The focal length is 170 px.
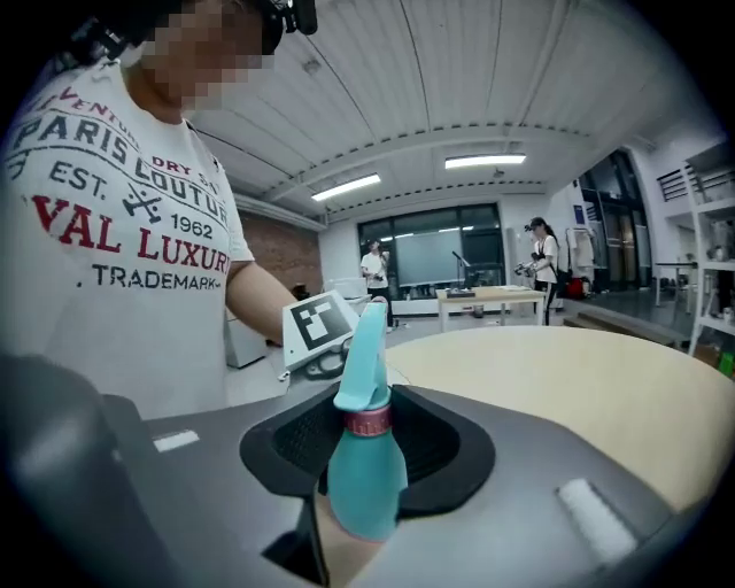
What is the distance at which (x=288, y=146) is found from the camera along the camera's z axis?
1759 millimetres

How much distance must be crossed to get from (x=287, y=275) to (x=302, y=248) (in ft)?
2.953

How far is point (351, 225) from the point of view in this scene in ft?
14.473

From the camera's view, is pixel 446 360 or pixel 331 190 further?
pixel 331 190

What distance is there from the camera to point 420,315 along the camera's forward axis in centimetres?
414.8

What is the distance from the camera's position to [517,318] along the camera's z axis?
287.6 cm

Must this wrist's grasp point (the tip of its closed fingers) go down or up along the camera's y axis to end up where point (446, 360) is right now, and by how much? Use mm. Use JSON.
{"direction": "down", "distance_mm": 110}

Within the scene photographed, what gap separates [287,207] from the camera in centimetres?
357.1

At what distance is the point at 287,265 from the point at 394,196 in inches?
116.13

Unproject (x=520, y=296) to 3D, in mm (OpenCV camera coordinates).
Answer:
(1330, -15, 1223)

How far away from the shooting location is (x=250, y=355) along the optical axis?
2.189 meters

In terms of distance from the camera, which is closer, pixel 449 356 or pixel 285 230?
pixel 449 356

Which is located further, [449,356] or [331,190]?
[331,190]

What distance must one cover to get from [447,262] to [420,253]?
0.682 metres

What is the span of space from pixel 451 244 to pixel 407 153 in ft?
7.783

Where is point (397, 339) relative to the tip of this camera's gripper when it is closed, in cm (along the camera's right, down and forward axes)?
(51.6, 63.3, 274.4)

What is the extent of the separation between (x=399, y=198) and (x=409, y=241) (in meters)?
1.093

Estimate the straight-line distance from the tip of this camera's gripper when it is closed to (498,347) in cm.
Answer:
52.4

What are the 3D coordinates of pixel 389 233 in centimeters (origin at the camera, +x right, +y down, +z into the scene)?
(57.8, -168.1, 432.3)

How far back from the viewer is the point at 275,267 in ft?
10.918

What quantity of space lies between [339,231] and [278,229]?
1.663 m

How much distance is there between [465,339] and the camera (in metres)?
0.532

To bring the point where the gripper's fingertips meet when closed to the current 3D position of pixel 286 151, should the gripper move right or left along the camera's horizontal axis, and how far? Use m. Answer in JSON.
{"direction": "left", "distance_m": 1.111}

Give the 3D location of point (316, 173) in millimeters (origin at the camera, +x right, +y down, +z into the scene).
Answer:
(-808, -1969, 2344)

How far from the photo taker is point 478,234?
3579 millimetres

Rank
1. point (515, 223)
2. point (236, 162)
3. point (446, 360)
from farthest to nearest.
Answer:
point (515, 223) > point (236, 162) > point (446, 360)

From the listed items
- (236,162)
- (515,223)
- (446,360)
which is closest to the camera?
(446,360)
